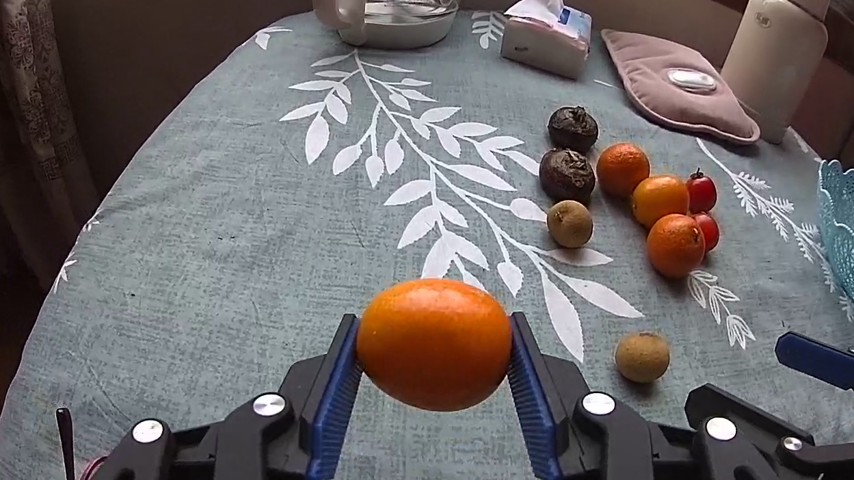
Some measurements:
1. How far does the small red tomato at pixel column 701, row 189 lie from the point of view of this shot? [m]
0.276
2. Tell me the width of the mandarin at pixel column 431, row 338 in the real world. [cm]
3.9
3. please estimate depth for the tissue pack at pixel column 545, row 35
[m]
0.406
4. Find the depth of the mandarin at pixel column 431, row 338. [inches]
3.9
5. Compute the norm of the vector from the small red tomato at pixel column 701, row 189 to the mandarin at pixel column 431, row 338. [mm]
277
